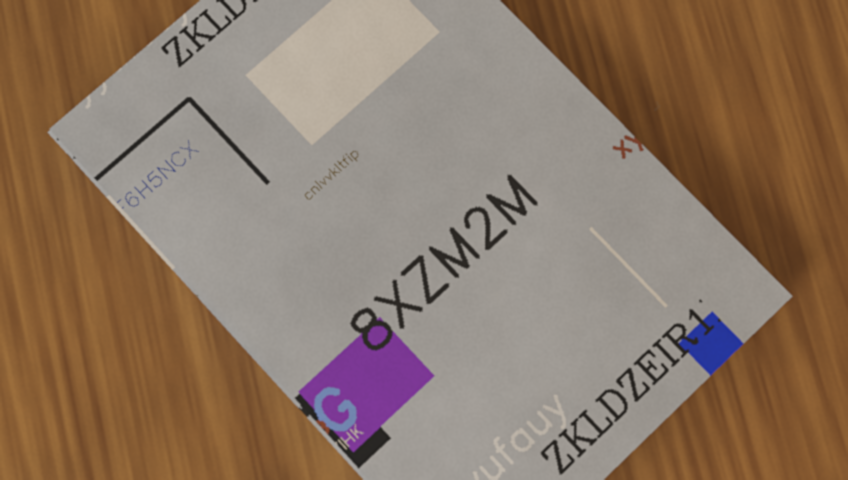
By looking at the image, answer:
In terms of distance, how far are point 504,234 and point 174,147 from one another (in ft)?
0.320

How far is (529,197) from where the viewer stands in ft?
1.268

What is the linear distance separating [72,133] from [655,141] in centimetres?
17.1

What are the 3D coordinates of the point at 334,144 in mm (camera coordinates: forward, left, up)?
(389, 26, 27)

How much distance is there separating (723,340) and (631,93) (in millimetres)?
81

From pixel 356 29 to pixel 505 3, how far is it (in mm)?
49

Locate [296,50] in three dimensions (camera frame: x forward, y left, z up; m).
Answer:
(0.394, 0.037, 0.055)

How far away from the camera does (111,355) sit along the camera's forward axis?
391 millimetres

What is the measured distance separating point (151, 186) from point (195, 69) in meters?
0.037

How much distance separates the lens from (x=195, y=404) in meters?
0.389

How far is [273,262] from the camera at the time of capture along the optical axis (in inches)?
15.03

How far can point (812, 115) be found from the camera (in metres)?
0.408

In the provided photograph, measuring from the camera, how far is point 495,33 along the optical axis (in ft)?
1.298

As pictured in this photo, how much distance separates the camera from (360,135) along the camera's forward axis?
389mm

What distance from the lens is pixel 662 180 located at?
0.388m

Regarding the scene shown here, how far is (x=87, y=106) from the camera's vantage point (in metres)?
0.390

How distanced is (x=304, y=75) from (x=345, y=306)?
6.9 centimetres

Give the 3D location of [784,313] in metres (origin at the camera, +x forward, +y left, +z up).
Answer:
(0.396, -0.105, -0.021)
